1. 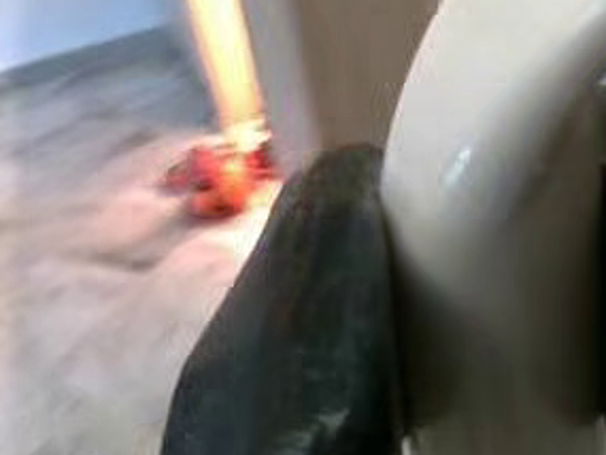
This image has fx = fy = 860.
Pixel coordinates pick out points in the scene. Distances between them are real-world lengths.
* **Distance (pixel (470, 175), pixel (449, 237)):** 0.6 cm
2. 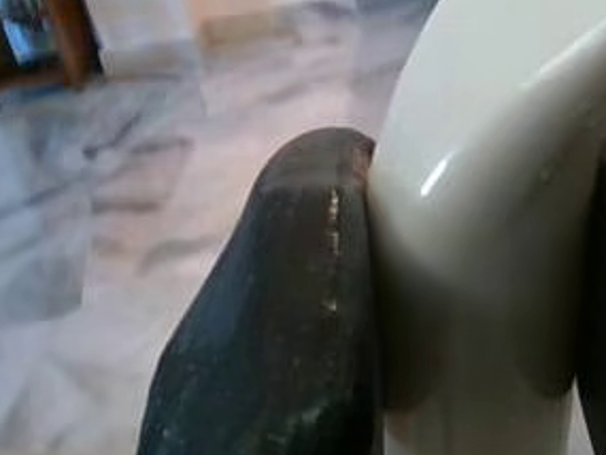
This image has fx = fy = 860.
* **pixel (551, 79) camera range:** 5.9 cm
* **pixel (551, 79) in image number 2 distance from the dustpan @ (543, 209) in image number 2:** 1.1 cm
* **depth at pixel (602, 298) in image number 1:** 7.0 cm
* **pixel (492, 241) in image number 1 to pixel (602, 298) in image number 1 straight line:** 1.2 cm
